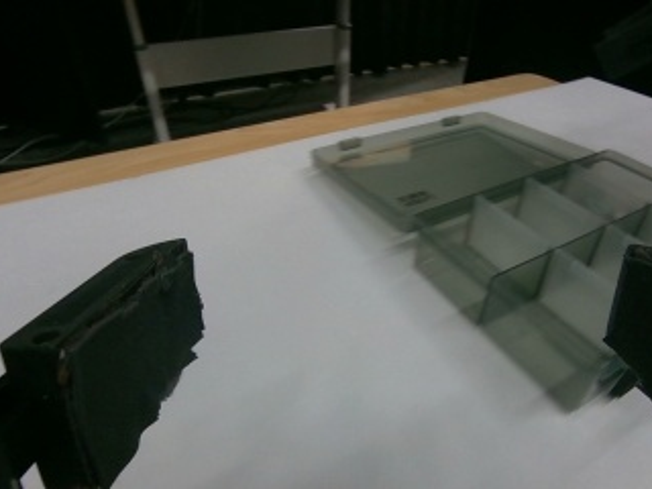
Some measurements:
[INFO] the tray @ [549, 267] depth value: 0.24 metres
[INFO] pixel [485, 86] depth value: 0.61 metres
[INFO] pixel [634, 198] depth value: 0.28 metres
